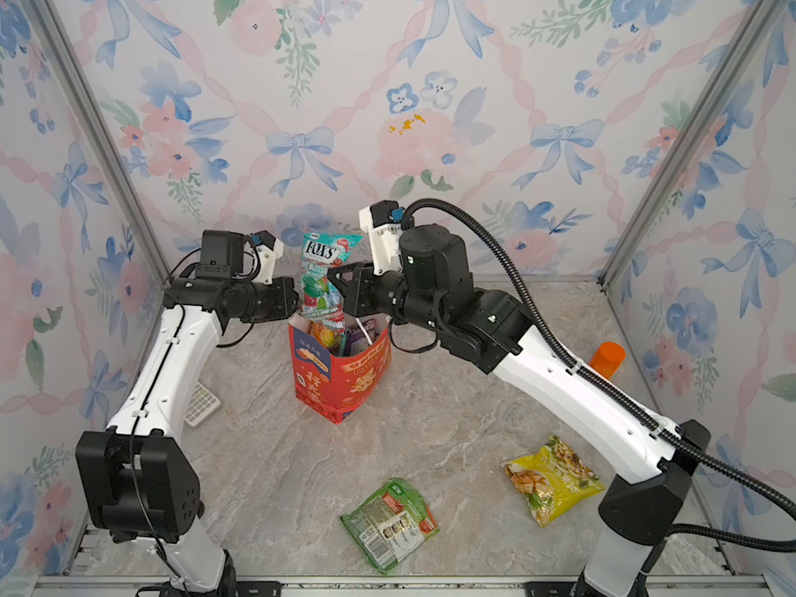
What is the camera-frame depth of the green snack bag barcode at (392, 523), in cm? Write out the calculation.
Opposite edges: (359, 548), (424, 498)
True size ≈ 14.6 cm
Apparent size = √((424 − 359)² + (548 − 498)²) = 82 px
Focal length ≈ 460 px
Depth = focal length × true size / apparent size = 460 × 14.6 / 82 = 81.9 cm
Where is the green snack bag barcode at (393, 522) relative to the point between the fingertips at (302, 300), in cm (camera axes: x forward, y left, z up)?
-1.0, -16.4, -39.8
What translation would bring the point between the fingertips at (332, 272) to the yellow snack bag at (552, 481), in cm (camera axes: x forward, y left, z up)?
17.8, -39.6, -36.4
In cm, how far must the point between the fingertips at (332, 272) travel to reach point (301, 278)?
7.8
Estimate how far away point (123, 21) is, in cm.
80.2
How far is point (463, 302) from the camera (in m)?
0.53
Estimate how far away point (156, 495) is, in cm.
45.4
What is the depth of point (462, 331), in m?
0.50
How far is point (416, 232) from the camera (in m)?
0.52
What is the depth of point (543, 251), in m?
1.21
